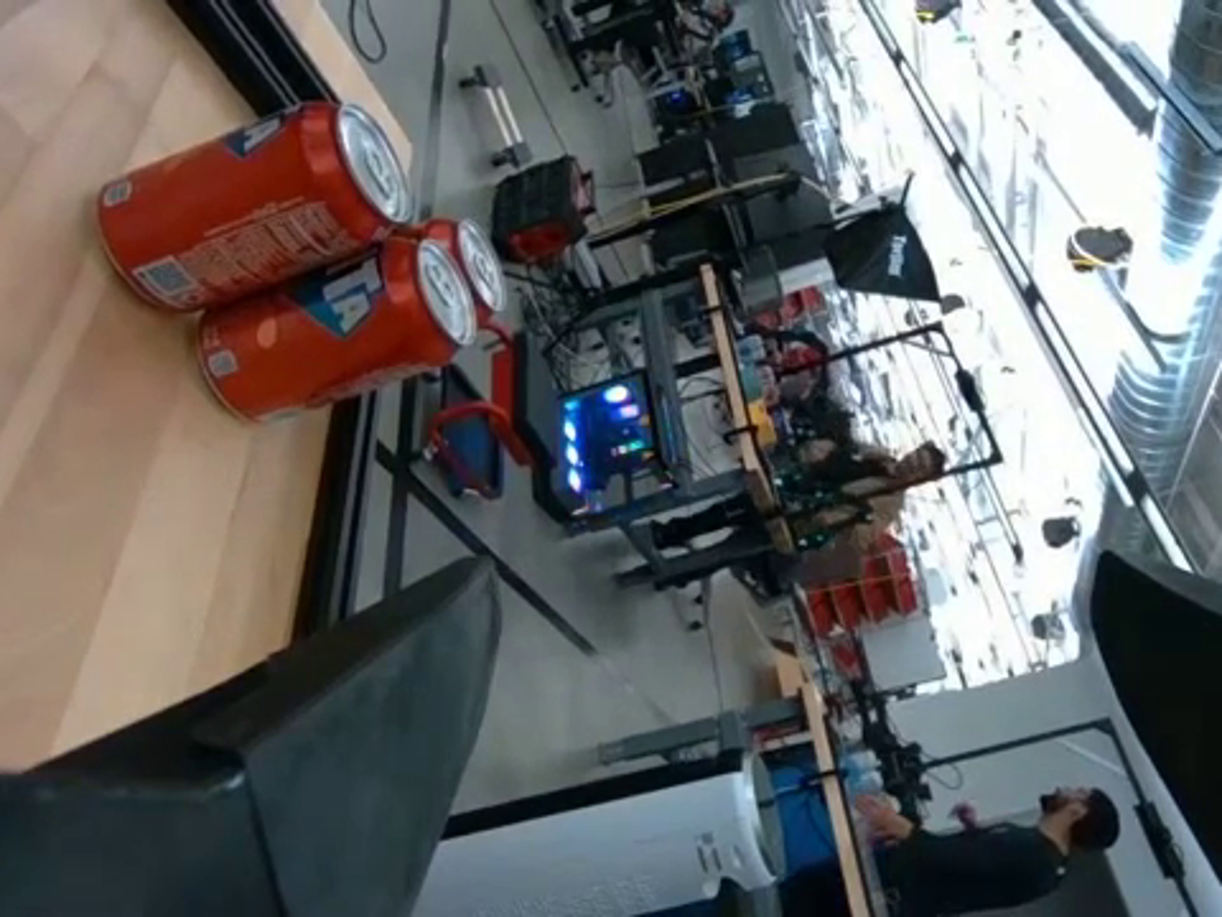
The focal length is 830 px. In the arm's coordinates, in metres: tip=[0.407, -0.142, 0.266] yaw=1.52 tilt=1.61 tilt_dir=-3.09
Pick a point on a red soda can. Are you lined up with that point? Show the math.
Red soda can: at (462, 233)
Where the gripper would land if lowered vertically: left of the picture
Gap right in the picture ≈ -0.093 m, after correcting for the viewing angle (in raw pixels, the point is right of the landing spot)
Gap up in the picture ≈ 0.365 m
Picture right, in the arm's axes = (cos(yaw), sin(yaw)) = (cos(1.52), sin(1.52)) = (0.051, 0.999)
Picture up, in the arm's axes = (-sin(yaw), cos(yaw)) = (-0.999, 0.051)
Move = gap right · picture right + gap up · picture up = -0.093 · (0.051, 0.999) + 0.365 · (-0.999, 0.051) = (-0.369, -0.074) m
Goal = tip + move = (0.407, -0.142) + (-0.369, -0.074) = (0.038, -0.216) m
Distance to move = √((-0.369)² + (-0.074)²) = 0.376 m
Lined up (within 0.02 m)? 0.376 ≥ 0.02, so no
